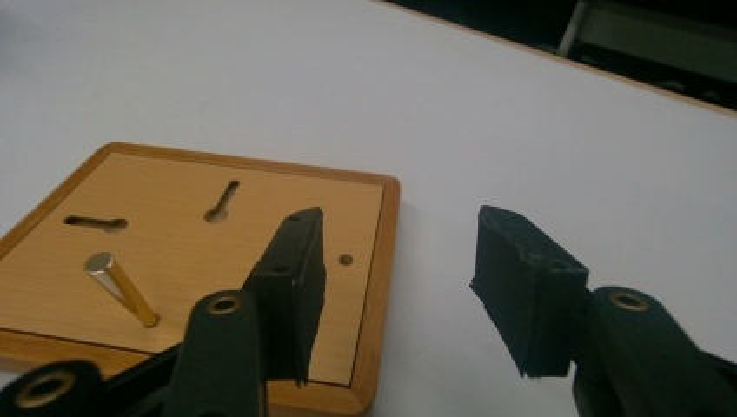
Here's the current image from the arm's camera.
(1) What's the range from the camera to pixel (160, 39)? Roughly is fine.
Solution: 14 in
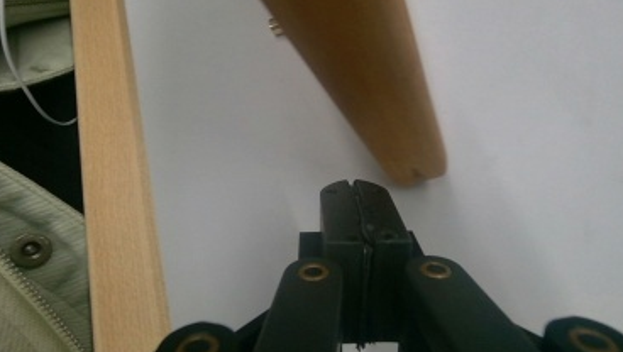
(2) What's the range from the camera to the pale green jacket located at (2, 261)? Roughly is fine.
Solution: 6 in
